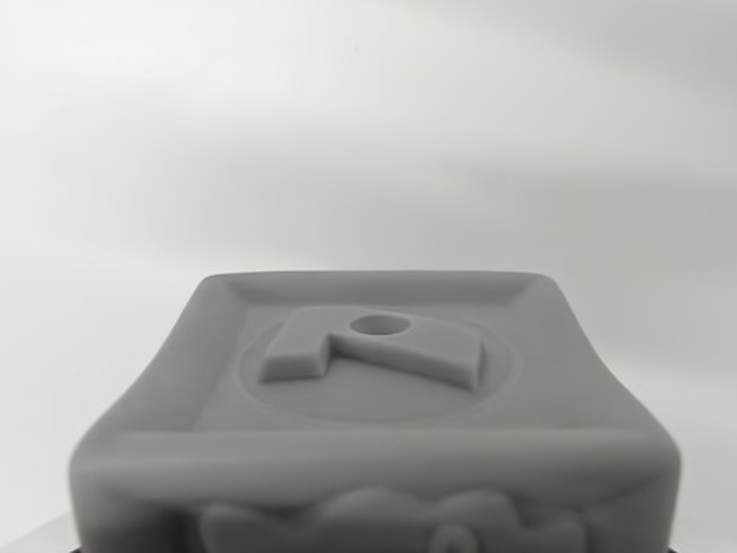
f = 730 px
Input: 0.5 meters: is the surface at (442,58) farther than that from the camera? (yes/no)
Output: No.
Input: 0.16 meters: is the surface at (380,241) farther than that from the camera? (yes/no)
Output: Yes.
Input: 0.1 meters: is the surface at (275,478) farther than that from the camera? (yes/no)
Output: No.
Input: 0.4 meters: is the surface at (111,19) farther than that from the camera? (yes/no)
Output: No.
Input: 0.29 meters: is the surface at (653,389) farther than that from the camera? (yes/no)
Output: No.
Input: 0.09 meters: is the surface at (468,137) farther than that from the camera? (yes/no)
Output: Yes.
